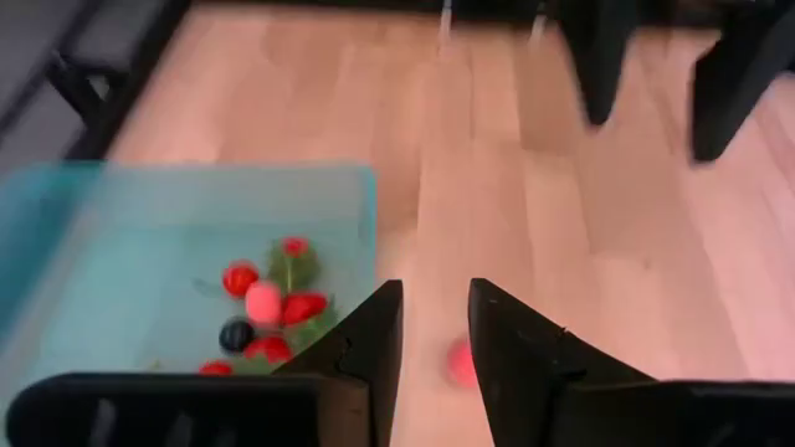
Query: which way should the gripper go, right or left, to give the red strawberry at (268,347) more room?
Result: right
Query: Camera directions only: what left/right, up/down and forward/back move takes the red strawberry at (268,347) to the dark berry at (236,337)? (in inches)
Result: left 1.0, up 0.1, forward 0.4
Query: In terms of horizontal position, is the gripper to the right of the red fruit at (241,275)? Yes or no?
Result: Yes.
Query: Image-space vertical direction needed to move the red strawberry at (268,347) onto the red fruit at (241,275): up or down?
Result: up
